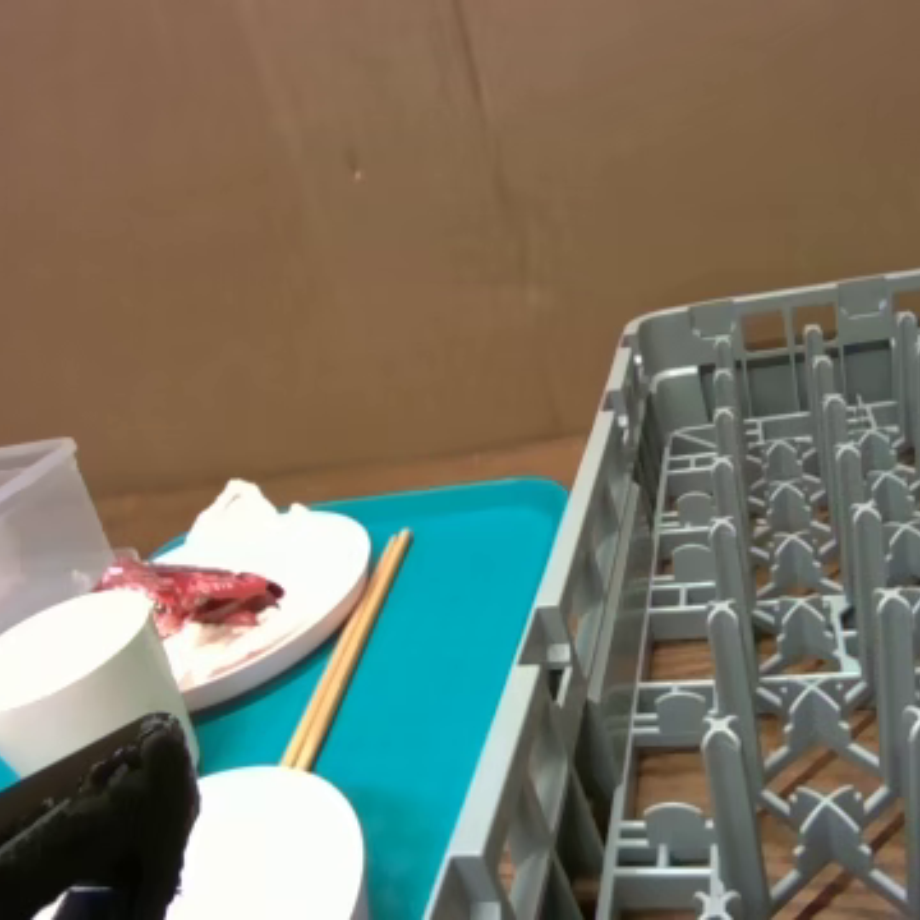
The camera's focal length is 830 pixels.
how far the white cup at pixel (67, 675) from gripper fingers
Answer in centimeters.

32.7

Give me the fingertip distance to the teal tray at pixel (415, 716). Answer in centimeters.

31.7

